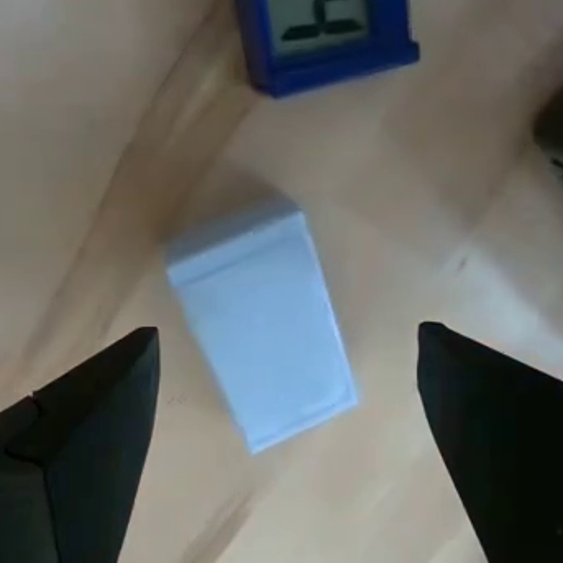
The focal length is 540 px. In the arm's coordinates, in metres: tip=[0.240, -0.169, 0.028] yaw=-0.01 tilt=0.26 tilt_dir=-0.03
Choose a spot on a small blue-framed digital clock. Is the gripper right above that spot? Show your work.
Small blue-framed digital clock: pixel (324, 20)
Spot straight below the gripper: (267, 307)
Error right in the image ≈ 0.011 m
Error up in the image ≈ 0.065 m
Image right, in the arm's axes = (cos(yaw), sin(yaw)) = (cos(-0.01), sin(-0.01)) = (1.000, -0.010)
Image up, in the arm's axes = (-sin(yaw), cos(yaw)) = (0.010, 1.000)
Move = error right · image right + error up · image up = 0.011 · (1.000, -0.010) + 0.065 · (0.010, 1.000) = (0.012, 0.065) m
Target = tip + move = (0.240, -0.169) + (0.012, 0.065) = (0.252, -0.104) m
Length of the move = √(0.012² + 0.065²) = 0.066 m
Lined up (within 0.02 m)? 0.066 ≥ 0.02, so no
